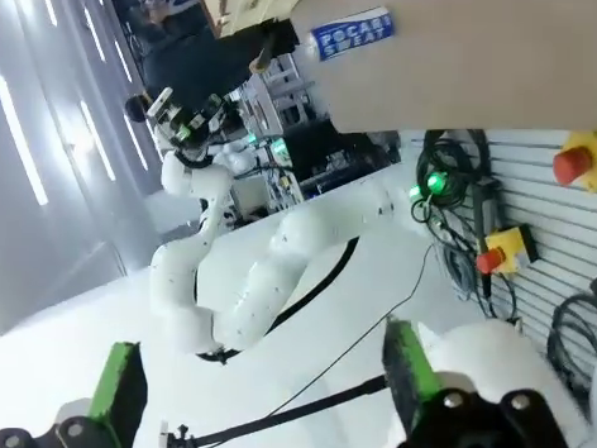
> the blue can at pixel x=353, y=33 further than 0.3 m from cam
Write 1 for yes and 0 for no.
1
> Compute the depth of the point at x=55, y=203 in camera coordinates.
3.42 m
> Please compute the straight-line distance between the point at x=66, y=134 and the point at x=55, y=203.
1.09 m
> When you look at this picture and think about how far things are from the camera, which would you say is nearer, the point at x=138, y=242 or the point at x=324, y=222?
The point at x=324, y=222
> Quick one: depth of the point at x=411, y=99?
0.70 m
